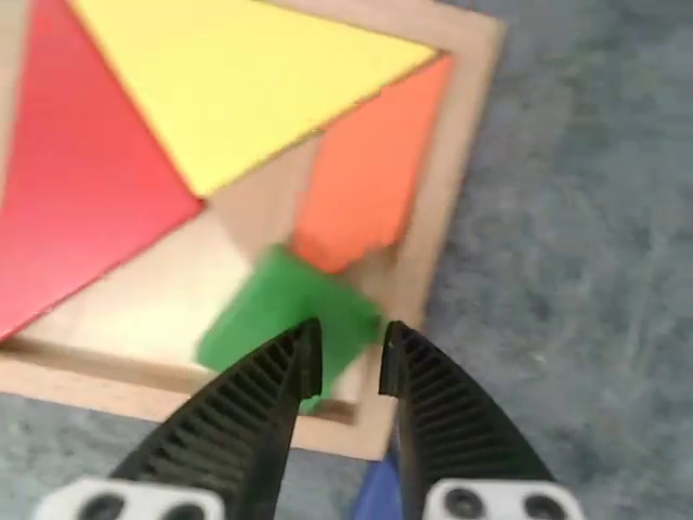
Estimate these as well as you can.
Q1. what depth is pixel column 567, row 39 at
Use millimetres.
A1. approx. 138mm

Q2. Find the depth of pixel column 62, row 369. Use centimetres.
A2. approx. 14.2cm

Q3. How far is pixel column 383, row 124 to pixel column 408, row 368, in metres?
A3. approx. 0.066m

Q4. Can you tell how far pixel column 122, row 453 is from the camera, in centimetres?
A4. approx. 15.4cm

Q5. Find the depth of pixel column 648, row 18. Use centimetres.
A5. approx. 13.7cm

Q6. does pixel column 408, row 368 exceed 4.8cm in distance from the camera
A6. yep

